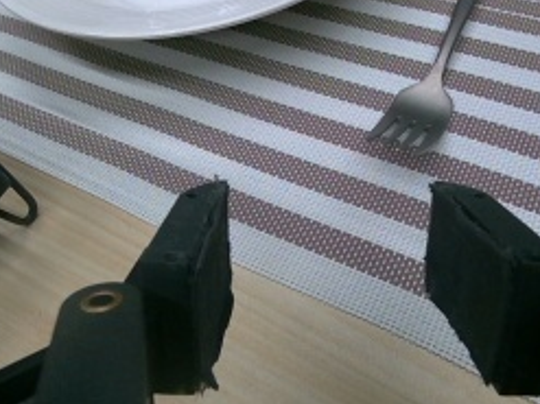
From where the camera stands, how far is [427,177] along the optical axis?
0.17 metres

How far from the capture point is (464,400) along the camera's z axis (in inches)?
5.22

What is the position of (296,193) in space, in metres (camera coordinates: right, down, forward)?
(0.010, -0.003, 0.176)

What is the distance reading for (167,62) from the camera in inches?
8.84

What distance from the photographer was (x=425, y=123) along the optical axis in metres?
0.18

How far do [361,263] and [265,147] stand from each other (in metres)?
0.06

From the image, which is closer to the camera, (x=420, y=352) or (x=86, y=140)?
(x=420, y=352)

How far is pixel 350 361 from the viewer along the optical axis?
0.14 metres

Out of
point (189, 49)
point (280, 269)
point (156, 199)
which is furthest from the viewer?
point (189, 49)

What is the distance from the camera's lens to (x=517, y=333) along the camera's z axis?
7.0 centimetres

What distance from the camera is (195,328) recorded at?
7.3 cm

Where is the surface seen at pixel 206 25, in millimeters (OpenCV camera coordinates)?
(-24, -67, 177)

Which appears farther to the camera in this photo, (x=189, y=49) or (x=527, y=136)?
(x=189, y=49)

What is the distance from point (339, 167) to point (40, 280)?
4.56 inches

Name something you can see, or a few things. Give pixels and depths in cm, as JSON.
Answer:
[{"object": "fork", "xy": [436, 88], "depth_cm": 18.9}]

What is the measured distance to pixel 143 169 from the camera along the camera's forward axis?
192mm

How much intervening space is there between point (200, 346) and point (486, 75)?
0.17 m
